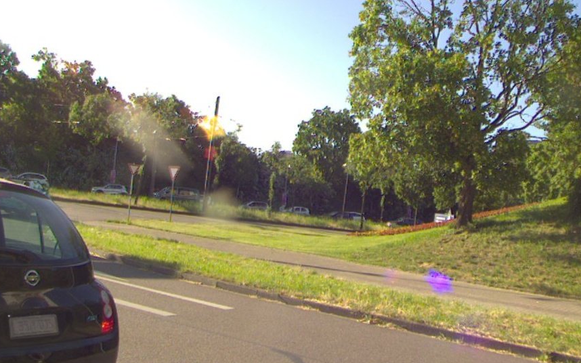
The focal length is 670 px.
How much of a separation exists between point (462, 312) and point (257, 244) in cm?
1602

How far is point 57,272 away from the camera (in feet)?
13.5

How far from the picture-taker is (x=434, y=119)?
22.6 meters

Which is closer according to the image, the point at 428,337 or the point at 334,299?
the point at 428,337

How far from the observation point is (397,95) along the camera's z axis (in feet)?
66.4

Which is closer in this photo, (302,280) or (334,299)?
(334,299)

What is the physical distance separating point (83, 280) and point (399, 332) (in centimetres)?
667

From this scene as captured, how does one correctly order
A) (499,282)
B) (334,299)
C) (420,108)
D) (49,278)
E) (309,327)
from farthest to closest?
(420,108) → (499,282) → (334,299) → (309,327) → (49,278)

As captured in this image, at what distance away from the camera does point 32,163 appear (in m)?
72.2

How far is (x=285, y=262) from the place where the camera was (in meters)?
19.6

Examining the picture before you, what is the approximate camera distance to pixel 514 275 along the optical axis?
18.1 metres

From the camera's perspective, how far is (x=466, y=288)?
16.6m

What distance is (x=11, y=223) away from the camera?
400cm

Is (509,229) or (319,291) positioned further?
(509,229)

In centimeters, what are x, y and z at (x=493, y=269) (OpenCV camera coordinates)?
(590, 247, 1925)

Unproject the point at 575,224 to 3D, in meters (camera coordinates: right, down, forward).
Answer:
(9.27, 1.36, 21.58)

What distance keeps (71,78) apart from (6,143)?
32.1 ft

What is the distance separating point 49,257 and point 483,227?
21.8 metres

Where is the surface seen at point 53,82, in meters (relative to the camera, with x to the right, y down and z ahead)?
(-26.99, -10.79, 77.00)

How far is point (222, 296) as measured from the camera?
1142cm

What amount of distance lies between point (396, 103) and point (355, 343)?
1256 centimetres

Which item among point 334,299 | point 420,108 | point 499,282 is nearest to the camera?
point 334,299

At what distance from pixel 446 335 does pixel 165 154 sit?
6703 cm
